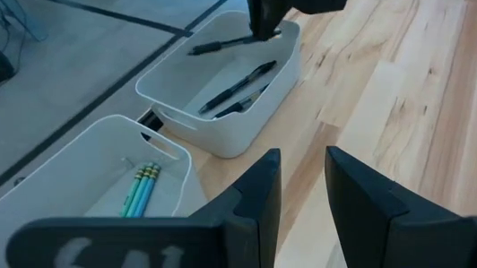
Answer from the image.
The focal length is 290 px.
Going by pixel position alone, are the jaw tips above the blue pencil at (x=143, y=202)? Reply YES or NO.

YES

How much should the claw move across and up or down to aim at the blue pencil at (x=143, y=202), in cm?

Left: 15.4 cm, then down: 14.6 cm

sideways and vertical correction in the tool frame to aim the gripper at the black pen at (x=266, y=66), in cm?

Left: 2.4 cm, then down: 3.6 cm

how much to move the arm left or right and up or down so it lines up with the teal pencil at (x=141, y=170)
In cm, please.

Left: 16.8 cm, then down: 12.8 cm

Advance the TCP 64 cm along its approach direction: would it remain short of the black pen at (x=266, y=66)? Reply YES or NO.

NO

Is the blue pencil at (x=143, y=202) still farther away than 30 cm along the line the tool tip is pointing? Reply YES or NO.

NO

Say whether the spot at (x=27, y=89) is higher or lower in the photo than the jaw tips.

Higher

